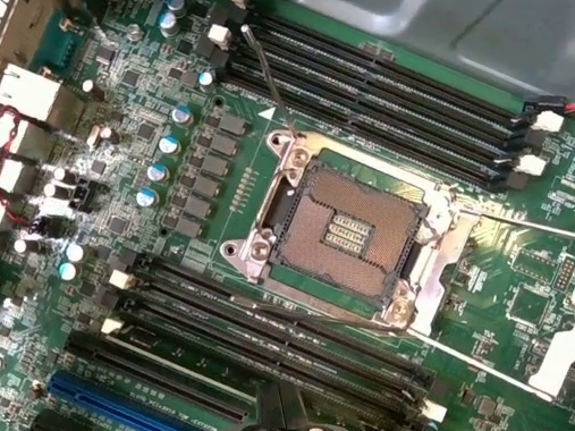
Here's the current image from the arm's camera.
Q: Edge to edge, how wide is the chip socket? Roughly is fine.
A: 58 mm
Q: I want to know how far the green board located at x=509, y=285 is from the chip socket located at x=348, y=234. Roughly is fine.
A: 80 mm
